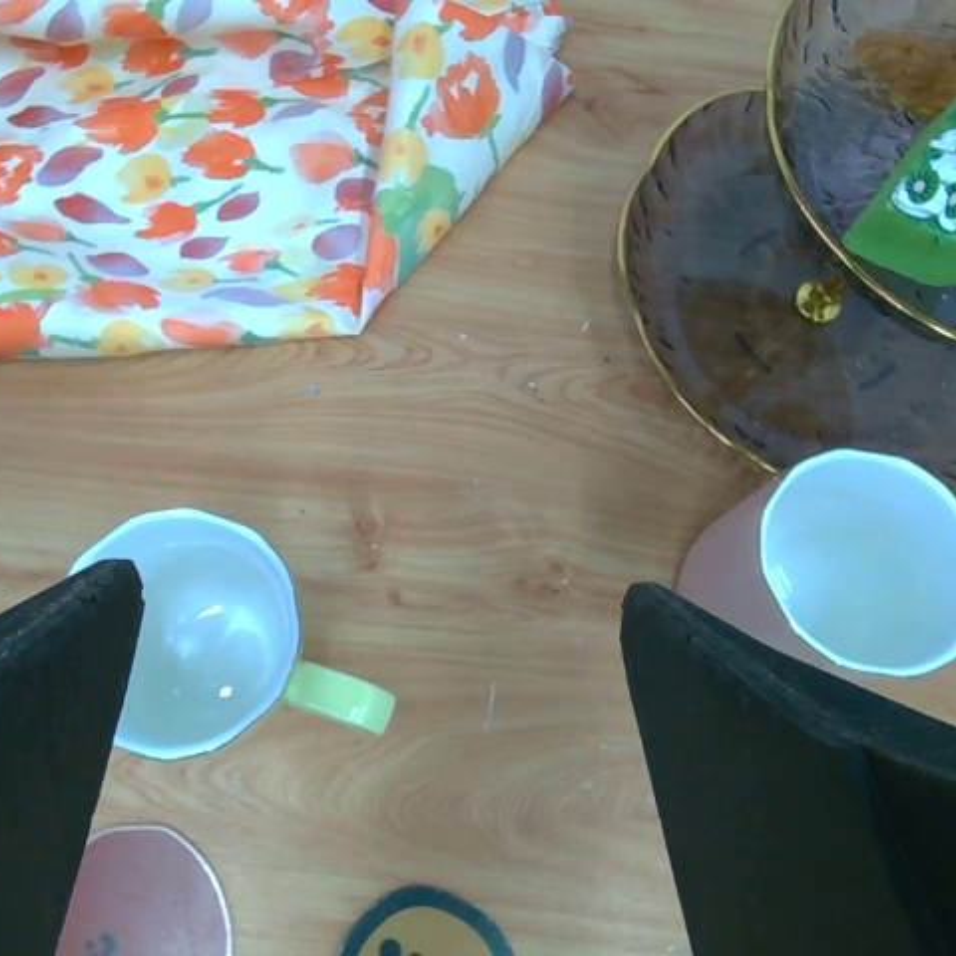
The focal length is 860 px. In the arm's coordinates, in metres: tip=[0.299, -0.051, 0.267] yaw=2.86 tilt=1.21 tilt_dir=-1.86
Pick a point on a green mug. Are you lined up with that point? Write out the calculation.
Green mug: at (204, 632)
Going straight down, the gripper lands at: (364, 690)
Error right in the image: about -0.071 m
Error up in the image: about 0.033 m
Image right, in the arm's axes = (cos(yaw), sin(yaw)) = (cos(2.86), sin(2.86)) = (-0.961, 0.278)
Image up, in the arm's axes = (-sin(yaw), cos(yaw)) = (-0.278, -0.961)
Move = error right * image right + error up * image up = -0.071 * (-0.961, 0.278) + 0.033 * (-0.278, -0.961) = (0.059, -0.051) m
New position = tip + move = (0.299, -0.051) + (0.059, -0.051) = (0.358, -0.102) m
Distance to move = sqrt(0.059^2 + (-0.051)^2) = 0.078 m
Lined up (within 0.02 m)? 0.078 >= 0.02, so no
